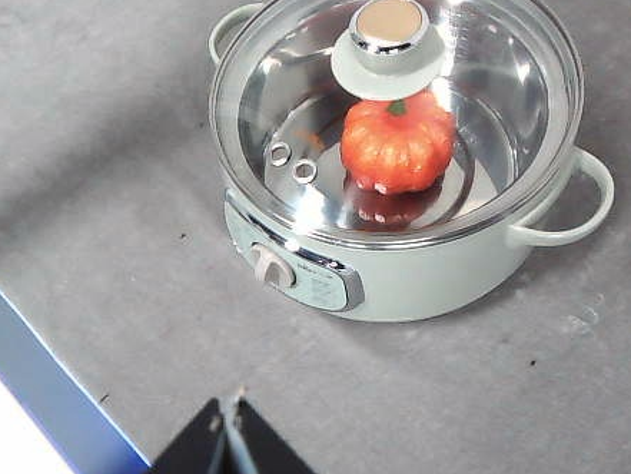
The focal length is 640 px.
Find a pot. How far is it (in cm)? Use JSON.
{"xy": [409, 271], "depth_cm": 40.7}
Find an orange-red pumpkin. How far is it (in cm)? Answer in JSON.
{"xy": [398, 143], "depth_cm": 45.5}
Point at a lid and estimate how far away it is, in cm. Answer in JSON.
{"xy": [395, 85], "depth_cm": 39.5}
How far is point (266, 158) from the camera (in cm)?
53.2
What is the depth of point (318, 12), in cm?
49.2
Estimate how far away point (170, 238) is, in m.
0.579
